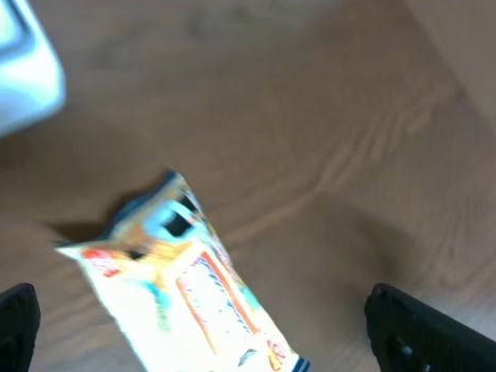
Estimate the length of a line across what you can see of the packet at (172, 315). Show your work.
Actual size ≈ 10.1 cm
Edges: (131, 344), (235, 272)
Size in pixels = √((235 − 131)² + (344 − 272)²) = 126 px
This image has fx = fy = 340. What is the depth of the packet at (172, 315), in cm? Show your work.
Distance = focal length × actual size / size in pixels = 340 × 10.1 / 126 = 27.3 cm
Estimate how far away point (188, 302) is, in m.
0.26
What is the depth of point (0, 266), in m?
0.26
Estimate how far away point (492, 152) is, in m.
0.65
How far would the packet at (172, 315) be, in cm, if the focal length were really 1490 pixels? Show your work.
Distance = focal length × actual size / size in pixels = 1490 × 10.1 / 126 = 119.4 cm
